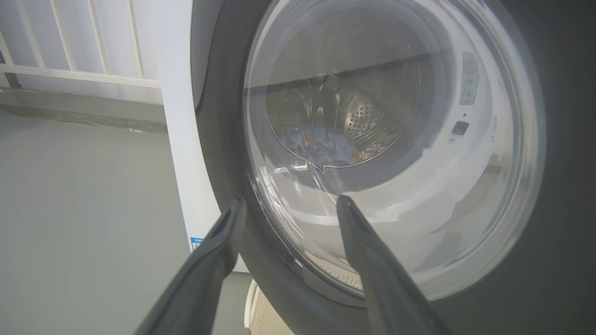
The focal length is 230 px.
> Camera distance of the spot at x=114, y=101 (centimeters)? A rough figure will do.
113 centimeters
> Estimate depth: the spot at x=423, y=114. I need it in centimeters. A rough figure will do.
38 centimeters
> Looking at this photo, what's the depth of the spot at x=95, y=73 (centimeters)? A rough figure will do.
99 centimeters
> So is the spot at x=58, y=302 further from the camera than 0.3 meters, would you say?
yep
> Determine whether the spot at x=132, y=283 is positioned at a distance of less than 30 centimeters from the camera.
nope
